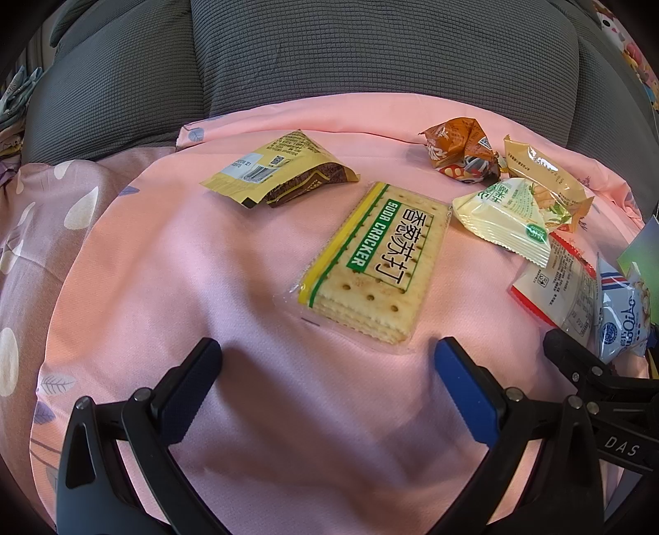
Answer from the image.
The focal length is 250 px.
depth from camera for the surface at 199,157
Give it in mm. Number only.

206

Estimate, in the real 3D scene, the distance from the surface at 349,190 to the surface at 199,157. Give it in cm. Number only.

15

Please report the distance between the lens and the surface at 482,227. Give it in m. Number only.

0.14

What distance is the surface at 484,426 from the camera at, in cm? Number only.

6

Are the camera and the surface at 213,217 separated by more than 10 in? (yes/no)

No

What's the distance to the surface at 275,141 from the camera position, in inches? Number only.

6

